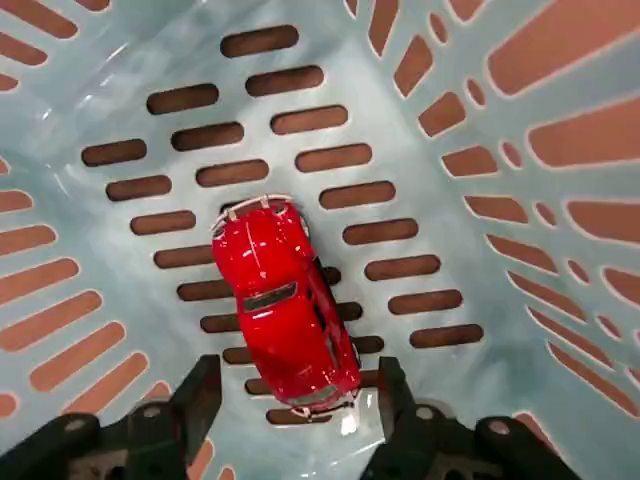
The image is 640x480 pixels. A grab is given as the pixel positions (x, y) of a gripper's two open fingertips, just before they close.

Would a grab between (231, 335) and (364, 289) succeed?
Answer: Yes

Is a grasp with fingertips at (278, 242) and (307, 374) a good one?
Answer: No

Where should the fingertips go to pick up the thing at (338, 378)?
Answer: [[233, 325], [349, 281]]

